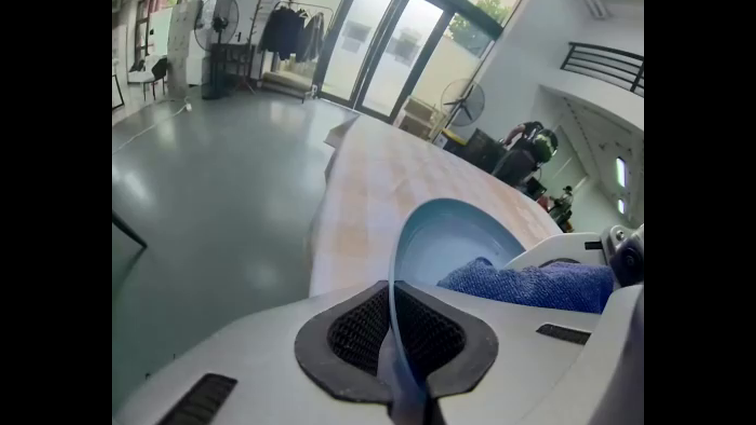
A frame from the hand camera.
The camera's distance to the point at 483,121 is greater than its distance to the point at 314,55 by 56 cm.
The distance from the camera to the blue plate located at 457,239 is 16 cm.
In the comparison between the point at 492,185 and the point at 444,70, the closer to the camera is the point at 492,185.
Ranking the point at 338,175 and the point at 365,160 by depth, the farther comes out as the point at 365,160.
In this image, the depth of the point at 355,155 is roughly 26 cm.
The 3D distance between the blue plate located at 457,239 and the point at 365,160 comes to 18 cm.
